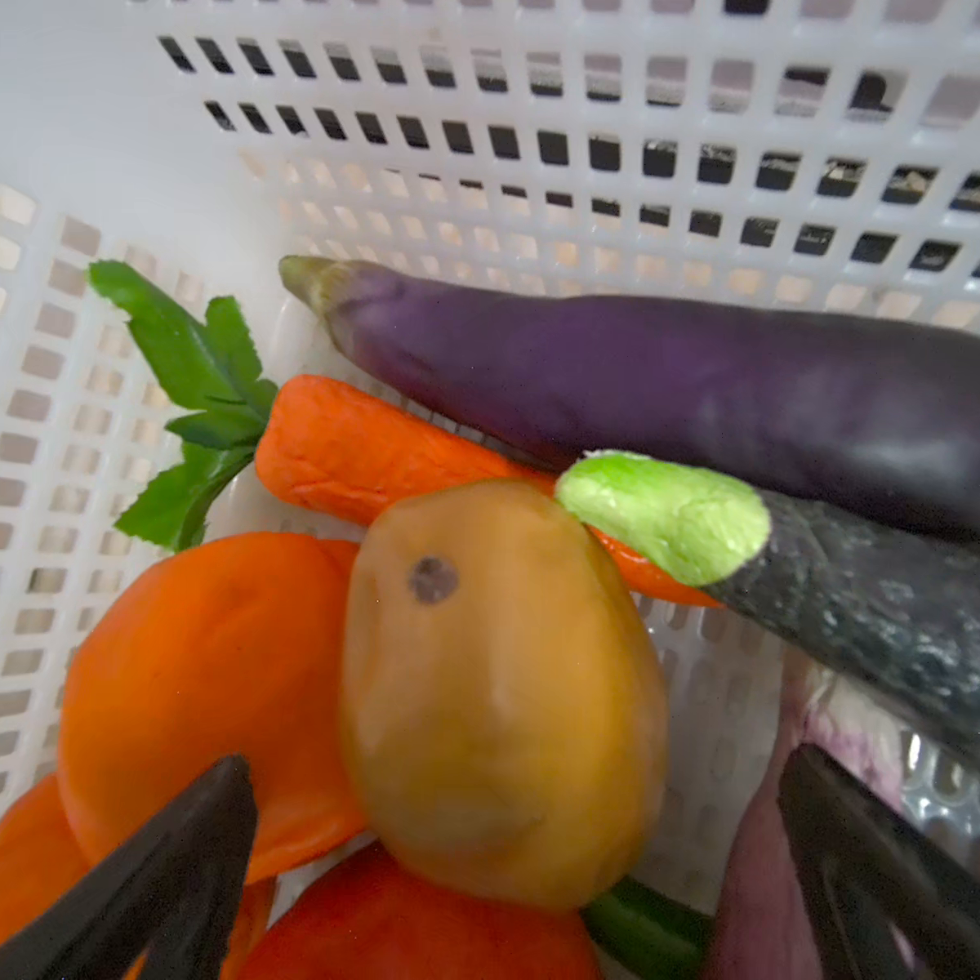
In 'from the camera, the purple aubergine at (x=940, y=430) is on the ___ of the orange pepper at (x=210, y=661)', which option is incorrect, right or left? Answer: left
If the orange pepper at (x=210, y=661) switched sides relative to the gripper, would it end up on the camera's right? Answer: yes
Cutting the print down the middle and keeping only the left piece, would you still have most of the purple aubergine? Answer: no
